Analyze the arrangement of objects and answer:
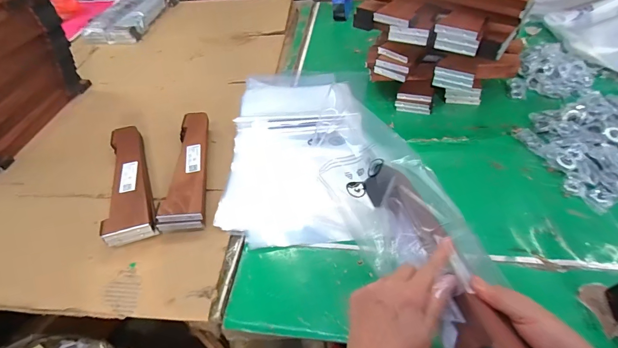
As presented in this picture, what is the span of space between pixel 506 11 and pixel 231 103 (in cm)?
61.5

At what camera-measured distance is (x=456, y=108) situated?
0.819 m

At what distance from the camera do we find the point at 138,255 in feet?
1.992

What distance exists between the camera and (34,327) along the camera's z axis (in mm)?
949

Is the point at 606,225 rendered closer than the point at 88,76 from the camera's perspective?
Yes

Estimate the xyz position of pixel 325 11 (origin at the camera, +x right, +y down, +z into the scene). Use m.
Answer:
(0.056, -0.551, 1.170)

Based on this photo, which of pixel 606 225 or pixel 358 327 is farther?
pixel 606 225

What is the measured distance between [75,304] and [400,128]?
28.54 inches

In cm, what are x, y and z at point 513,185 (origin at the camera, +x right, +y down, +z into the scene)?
(37.5, 2.2, 63.2)

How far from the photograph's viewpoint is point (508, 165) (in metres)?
0.669

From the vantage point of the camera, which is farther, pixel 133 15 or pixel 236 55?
pixel 133 15

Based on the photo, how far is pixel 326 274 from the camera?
0.572 metres

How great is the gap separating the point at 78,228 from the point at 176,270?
233 mm

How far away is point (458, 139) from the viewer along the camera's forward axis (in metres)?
0.726

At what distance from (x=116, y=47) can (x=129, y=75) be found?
196mm

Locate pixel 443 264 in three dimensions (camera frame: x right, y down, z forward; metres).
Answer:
(0.146, 0.098, 0.375)

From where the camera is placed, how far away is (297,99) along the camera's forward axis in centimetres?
87.6

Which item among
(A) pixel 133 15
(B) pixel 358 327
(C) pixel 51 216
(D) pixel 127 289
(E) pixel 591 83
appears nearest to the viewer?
(B) pixel 358 327

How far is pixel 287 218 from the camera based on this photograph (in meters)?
0.637

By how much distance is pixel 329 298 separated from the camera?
546mm

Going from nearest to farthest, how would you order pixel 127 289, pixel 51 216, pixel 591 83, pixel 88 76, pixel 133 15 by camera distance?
pixel 127 289 → pixel 51 216 → pixel 591 83 → pixel 88 76 → pixel 133 15

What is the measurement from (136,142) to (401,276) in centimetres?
63.6

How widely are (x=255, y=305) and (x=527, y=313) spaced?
36.8cm
